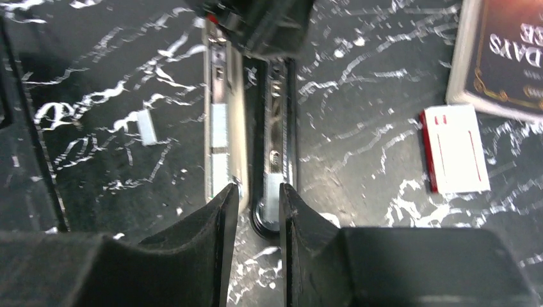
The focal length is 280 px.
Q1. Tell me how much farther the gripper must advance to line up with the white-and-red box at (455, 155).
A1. 2.2 in or so.

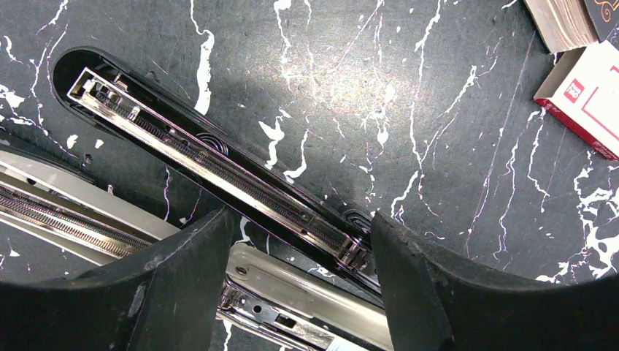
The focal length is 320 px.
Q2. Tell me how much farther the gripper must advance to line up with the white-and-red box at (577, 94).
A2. 2.2 in or so.

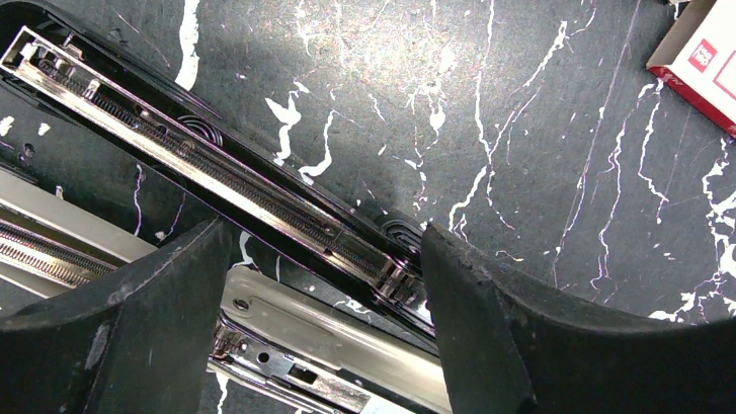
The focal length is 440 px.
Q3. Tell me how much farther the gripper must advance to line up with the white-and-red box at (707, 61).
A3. 2.2 in or so.

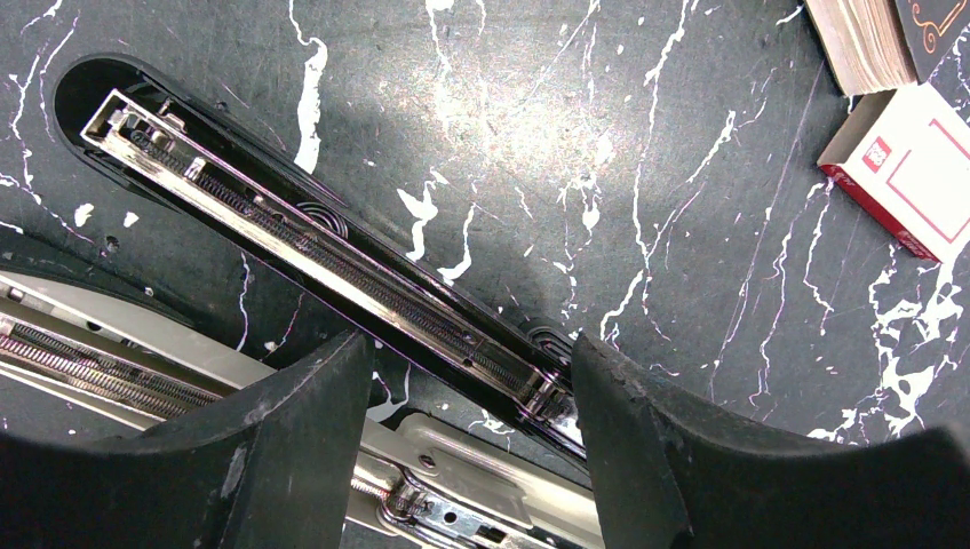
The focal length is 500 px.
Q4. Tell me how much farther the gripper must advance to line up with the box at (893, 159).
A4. 2.3 in or so.

